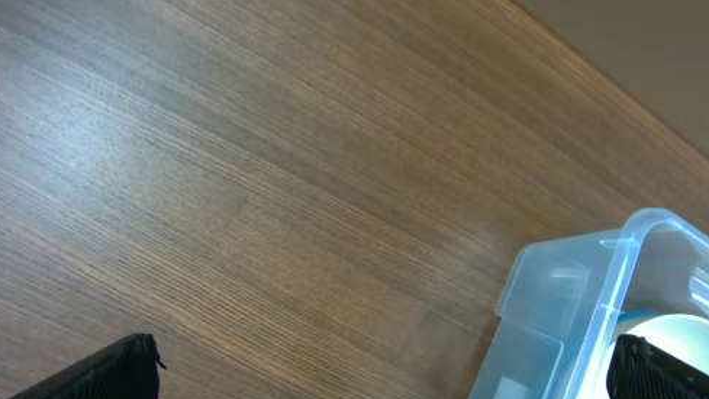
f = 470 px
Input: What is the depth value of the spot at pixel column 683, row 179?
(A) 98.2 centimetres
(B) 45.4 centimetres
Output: (B) 45.4 centimetres
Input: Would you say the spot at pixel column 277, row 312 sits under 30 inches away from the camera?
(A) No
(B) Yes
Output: (B) Yes
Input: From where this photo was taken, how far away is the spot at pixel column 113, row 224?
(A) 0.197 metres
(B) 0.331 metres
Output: (B) 0.331 metres
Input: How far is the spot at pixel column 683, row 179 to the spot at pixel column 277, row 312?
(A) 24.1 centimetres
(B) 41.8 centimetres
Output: (B) 41.8 centimetres
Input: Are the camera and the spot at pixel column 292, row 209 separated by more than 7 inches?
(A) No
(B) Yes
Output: (B) Yes
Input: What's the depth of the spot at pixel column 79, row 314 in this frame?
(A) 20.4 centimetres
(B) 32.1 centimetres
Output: (B) 32.1 centimetres
